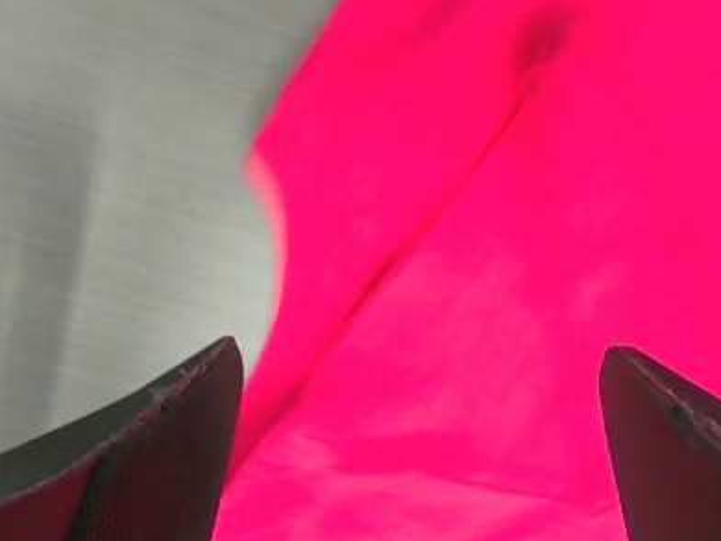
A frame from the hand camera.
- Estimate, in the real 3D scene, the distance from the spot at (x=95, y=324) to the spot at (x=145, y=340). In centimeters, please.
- 1.7 cm
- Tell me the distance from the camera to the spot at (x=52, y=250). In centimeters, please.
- 24.9 cm
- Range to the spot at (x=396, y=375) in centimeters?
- 26.8 cm
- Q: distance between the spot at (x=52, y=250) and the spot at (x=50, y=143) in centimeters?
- 3.7 cm
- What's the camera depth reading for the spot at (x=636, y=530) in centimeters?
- 12.0 cm
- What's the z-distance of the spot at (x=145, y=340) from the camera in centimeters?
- 26.5 cm
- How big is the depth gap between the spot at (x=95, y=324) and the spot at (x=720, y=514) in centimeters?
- 17.7 cm
